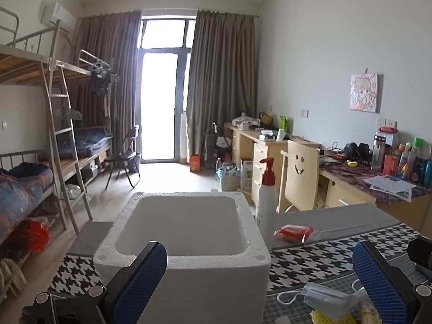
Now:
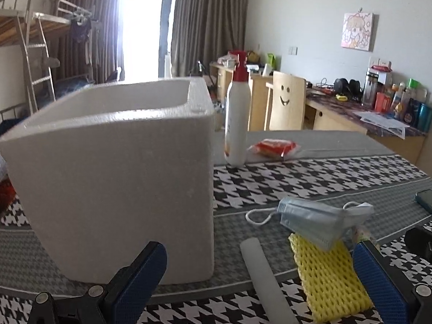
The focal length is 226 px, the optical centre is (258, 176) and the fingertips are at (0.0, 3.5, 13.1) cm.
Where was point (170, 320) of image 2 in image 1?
out of view
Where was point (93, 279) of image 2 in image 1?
out of view
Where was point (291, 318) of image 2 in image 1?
out of view
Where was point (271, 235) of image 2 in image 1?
[297, 312]
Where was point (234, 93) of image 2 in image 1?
[263, 194]
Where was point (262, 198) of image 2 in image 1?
[288, 282]
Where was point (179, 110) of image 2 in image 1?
[246, 257]
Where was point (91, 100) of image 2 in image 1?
[148, 208]
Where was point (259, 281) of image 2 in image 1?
out of view
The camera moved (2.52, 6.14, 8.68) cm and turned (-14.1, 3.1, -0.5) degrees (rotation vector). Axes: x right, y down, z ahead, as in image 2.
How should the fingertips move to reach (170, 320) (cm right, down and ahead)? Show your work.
Same point in image 1: out of view, so can't triangulate
Estimated depth: about 15.5 cm
Right of the camera: about -7.7 cm
Down from the camera: about 12.4 cm
From the fingertips = (right, down, depth) - fingertips = (-7.7, 12.4, 15.5) - (0.0, 3.5, 13.1) = (-7.7, 8.9, 2.4) cm
Between the fingers? no
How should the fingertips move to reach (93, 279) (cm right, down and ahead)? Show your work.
Same point in image 1: out of view, so can't triangulate
Estimated depth: about 15.8 cm
Right of the camera: about -16.0 cm
Down from the camera: about 10.0 cm
From the fingertips = (right, down, depth) - fingertips = (-16.0, 10.0, 15.8) - (0.0, 3.5, 13.1) = (-16.0, 6.5, 2.7) cm
Between the fingers? no
